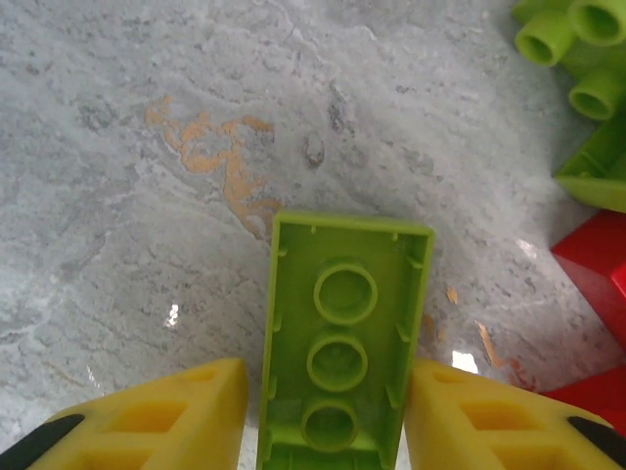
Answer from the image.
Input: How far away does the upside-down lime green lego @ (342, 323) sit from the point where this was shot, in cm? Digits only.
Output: 8.2
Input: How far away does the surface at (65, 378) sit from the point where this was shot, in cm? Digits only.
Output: 9.6
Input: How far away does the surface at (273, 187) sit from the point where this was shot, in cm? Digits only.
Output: 8.6
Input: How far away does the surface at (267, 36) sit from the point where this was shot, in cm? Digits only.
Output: 7.9
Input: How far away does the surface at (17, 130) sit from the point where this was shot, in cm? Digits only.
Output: 8.3
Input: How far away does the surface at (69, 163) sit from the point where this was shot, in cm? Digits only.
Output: 8.4
